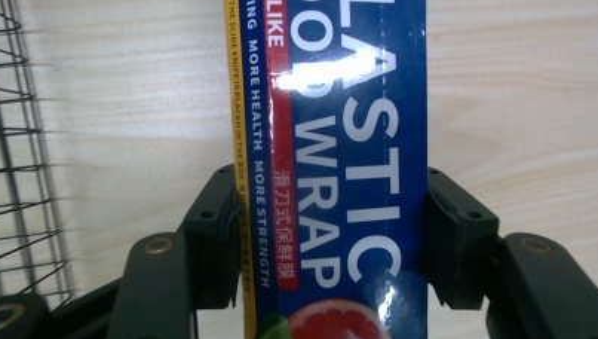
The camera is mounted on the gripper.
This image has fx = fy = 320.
(1) Tell me the distance from the viewpoint to the surface at (591, 57).
Solution: roughly 14.8 cm
(2) Seen from the camera, which is farther off, the box seen at (336, 136) or the surface at (58, 220)?
Solution: the surface at (58, 220)
(3) Check whether the distance from the camera to the surface at (91, 36) is below 5 cm. Write 1 for yes and 0 for no.
Solution: 0
(4) Need to know if the surface at (448, 208) is further from the camera than the surface at (205, 97). Write 1 for yes and 0 for no.
Solution: 0
(5) What's the distance from my viewpoint to the surface at (285, 39)?
Solution: roughly 7.5 cm
